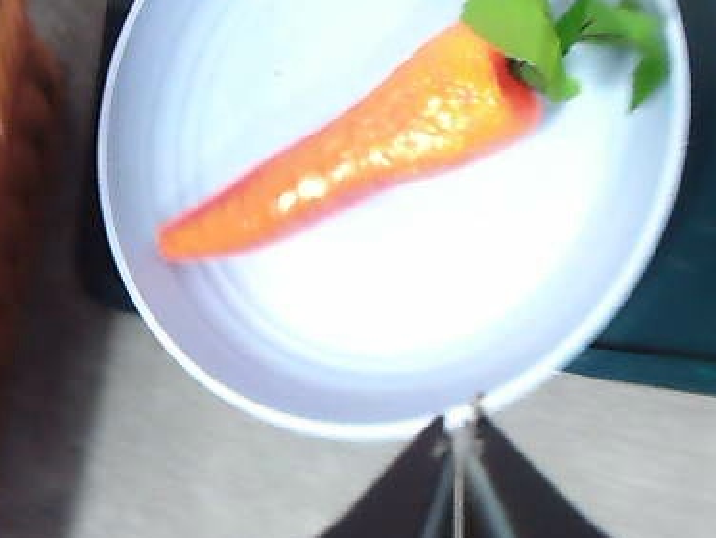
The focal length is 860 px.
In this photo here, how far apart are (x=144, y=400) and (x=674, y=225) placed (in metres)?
0.202

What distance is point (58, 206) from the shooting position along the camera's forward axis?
13.95 inches

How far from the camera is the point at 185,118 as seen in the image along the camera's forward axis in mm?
315

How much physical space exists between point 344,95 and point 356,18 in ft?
0.085

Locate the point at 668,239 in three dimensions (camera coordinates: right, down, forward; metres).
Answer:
(0.095, -0.009, 0.257)

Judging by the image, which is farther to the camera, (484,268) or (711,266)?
(484,268)

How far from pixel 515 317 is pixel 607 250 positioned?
36 mm

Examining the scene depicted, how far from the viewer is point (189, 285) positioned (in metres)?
0.307

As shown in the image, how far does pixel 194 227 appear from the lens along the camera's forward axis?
0.294 metres

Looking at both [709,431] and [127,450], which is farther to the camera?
[127,450]

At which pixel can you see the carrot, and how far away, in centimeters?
[356, 148], 26.4 centimeters

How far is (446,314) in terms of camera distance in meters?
0.280

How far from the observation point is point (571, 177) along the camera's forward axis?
26.5 centimetres

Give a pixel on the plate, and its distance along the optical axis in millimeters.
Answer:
(292, 360), 293 millimeters

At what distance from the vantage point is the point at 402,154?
0.260 m

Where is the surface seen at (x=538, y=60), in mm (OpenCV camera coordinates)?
(43, -50, 205)

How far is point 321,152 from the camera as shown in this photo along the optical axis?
0.269 metres

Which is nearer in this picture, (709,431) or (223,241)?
(709,431)

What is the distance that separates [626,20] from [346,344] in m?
0.136
